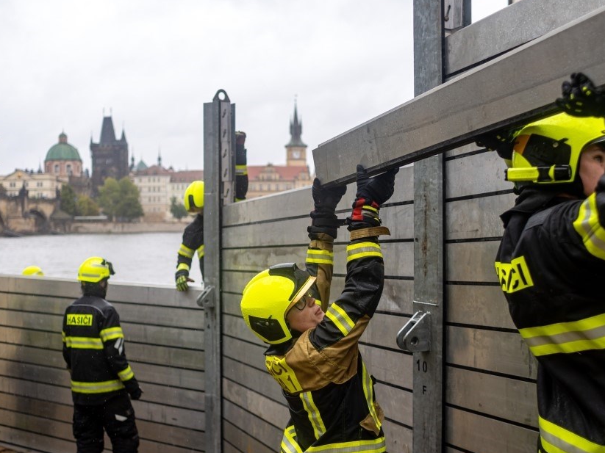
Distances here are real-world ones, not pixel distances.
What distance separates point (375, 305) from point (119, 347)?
3745 mm

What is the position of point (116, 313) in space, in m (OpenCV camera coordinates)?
(-1.70, 0.80, 6.10)

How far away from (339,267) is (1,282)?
18.3ft

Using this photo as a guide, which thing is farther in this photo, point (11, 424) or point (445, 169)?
point (11, 424)

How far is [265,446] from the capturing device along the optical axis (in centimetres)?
543

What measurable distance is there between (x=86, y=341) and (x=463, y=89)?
16.2 ft

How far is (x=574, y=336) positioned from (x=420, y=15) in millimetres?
2258

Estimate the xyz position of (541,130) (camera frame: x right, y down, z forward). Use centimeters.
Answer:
(69, -28, 184)

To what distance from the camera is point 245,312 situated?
3.00 metres

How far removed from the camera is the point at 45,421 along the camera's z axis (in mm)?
7870

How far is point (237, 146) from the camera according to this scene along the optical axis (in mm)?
7694

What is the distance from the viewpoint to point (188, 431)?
21.5 ft

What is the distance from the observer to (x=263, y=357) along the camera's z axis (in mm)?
5309

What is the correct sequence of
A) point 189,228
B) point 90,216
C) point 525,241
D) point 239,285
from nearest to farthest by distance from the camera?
point 525,241 < point 239,285 < point 189,228 < point 90,216

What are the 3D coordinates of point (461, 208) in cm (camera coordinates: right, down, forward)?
(79, -9, 319)

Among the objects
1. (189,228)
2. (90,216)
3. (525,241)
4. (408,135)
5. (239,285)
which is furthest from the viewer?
(90,216)

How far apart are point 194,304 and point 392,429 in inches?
127

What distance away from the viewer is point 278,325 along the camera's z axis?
2.94m

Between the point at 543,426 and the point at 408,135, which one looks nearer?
the point at 543,426

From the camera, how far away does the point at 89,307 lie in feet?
19.8

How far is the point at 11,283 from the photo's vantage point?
27.2ft

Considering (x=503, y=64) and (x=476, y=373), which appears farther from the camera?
(x=476, y=373)

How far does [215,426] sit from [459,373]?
3.63 meters
